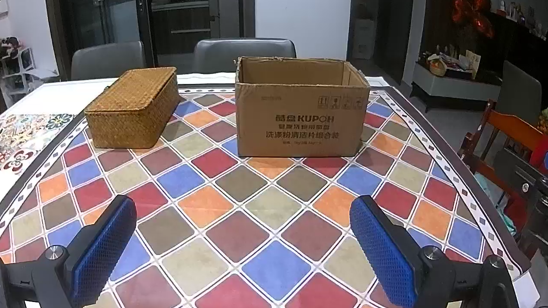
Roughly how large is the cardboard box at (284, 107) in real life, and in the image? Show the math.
True size ~ 22.7 cm
Endpoints: (235, 107), (367, 107)
Size in pixels = 367 - 235 = 132 px
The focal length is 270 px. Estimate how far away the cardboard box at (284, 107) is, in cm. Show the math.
Depth = focal length * true size / size in pixels = 270 * 22.7 / 132 = 46.4 cm
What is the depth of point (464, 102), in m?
2.08
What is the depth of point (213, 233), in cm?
34.6
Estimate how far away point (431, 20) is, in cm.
198.9
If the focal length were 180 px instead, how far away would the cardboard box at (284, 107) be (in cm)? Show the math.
Depth = focal length * true size / size in pixels = 180 * 22.7 / 132 = 31.0 cm
